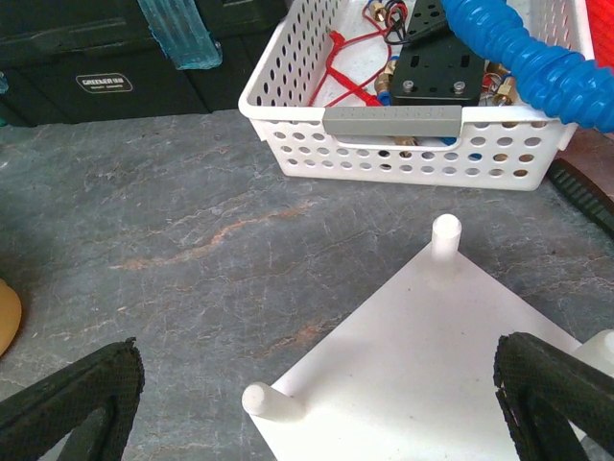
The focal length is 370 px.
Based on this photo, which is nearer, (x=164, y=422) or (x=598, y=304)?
(x=598, y=304)

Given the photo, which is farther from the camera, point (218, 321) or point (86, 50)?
point (86, 50)

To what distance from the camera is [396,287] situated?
22.9 centimetres

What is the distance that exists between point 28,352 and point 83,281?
2.54 inches

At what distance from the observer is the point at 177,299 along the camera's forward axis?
28.1cm

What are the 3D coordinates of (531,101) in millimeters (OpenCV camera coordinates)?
(111, -62, 180)

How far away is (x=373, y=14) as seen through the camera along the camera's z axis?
39.0 centimetres

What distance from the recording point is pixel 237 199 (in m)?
0.318

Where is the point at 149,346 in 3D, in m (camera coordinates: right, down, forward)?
(-0.111, 0.084, 0.266)

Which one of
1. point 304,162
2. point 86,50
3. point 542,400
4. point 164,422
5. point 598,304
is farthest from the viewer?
point 86,50

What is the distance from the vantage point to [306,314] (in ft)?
0.821

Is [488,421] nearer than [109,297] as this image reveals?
Yes

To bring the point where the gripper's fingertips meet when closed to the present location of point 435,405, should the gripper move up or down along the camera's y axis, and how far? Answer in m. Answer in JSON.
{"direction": "down", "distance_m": 0.059}

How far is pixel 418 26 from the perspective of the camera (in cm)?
33.1

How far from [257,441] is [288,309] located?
0.265 ft

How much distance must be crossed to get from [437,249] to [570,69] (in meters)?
0.100

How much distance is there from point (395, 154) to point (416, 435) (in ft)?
0.553

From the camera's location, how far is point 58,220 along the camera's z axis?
0.362 metres

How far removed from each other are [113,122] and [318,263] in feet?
1.028

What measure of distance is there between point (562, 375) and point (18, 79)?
495 mm

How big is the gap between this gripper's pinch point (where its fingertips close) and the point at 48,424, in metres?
0.055

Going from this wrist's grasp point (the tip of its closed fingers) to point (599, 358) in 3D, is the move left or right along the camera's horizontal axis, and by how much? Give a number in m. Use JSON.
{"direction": "right", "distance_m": 0.110}

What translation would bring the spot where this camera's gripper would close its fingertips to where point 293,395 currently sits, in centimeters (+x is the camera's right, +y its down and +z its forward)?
(-0.7, 6.1, 11.5)

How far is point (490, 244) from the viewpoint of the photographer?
244 mm

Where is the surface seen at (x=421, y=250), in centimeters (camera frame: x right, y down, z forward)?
(8.0, 1.5, 25.4)

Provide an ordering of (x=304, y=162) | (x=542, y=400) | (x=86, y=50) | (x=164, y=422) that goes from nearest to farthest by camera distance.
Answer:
(x=542, y=400) → (x=164, y=422) → (x=304, y=162) → (x=86, y=50)

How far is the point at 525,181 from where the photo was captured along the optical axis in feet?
0.803
